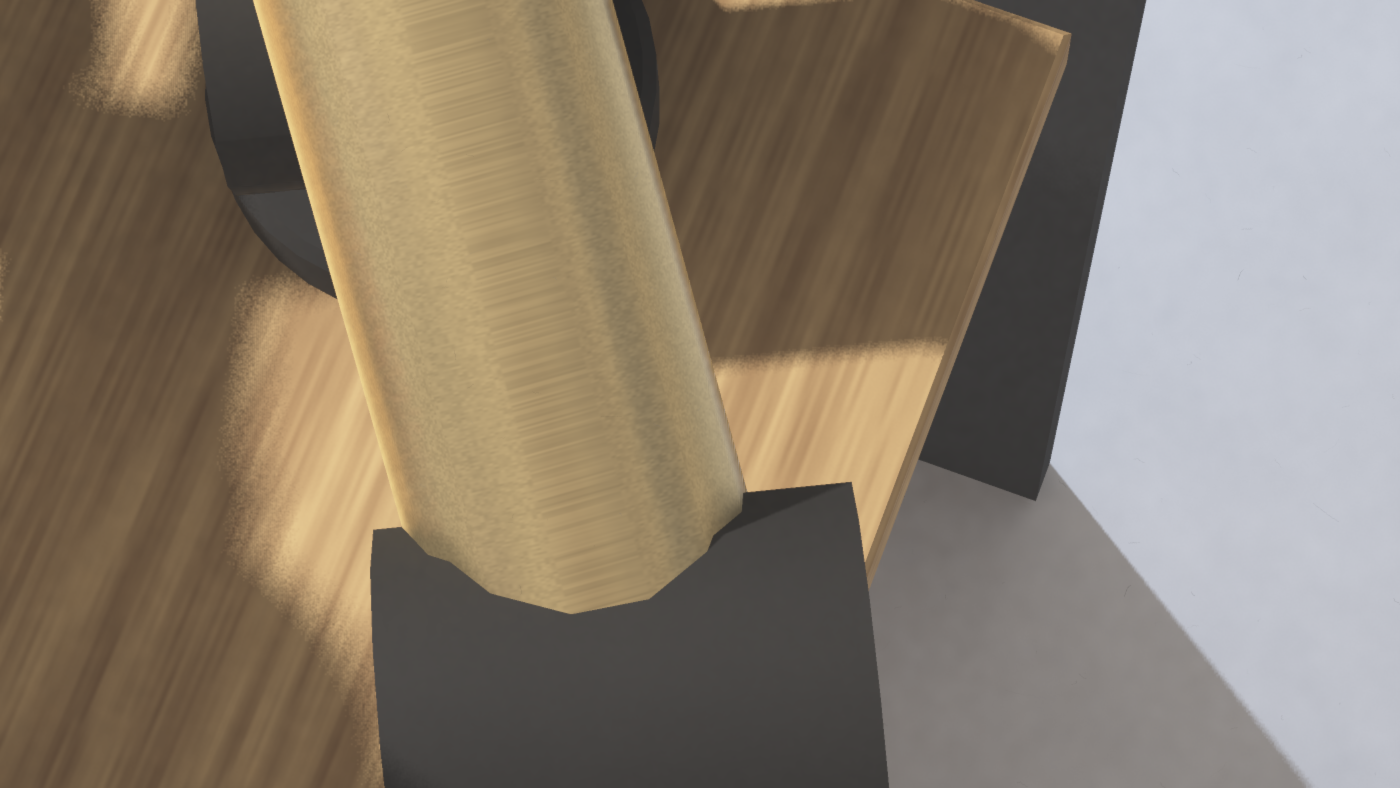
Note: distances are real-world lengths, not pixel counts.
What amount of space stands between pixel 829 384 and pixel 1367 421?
31.54 inches

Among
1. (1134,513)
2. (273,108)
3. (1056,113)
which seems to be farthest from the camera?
(1134,513)

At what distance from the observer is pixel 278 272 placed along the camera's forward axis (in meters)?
1.274

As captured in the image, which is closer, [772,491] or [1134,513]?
[772,491]

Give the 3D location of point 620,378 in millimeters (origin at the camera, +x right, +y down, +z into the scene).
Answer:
(-18, -3, 944)

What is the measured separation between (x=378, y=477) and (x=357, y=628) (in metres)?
0.046

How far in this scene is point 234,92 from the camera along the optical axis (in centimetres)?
115.2

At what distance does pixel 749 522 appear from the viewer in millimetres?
960

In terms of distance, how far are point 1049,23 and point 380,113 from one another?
53.9 centimetres

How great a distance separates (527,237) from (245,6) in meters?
0.236

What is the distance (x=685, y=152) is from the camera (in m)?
1.282

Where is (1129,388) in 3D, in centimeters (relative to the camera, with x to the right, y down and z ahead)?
(20.4, -0.3, 201.9)

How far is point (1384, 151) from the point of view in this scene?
2.049m

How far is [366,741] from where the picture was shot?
1.234 metres

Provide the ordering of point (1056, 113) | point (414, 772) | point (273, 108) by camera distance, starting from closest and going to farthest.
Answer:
1. point (414, 772)
2. point (273, 108)
3. point (1056, 113)

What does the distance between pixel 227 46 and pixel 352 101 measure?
0.711ft

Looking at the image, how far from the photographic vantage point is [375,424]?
972mm

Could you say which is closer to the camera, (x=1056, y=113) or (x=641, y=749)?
(x=641, y=749)

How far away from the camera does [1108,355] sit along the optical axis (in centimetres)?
202.4

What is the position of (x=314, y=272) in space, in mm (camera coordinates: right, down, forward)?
(-113, -36, 1251)

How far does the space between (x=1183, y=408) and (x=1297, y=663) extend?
133 mm

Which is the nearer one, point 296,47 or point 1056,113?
point 296,47

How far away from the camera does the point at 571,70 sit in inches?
37.09
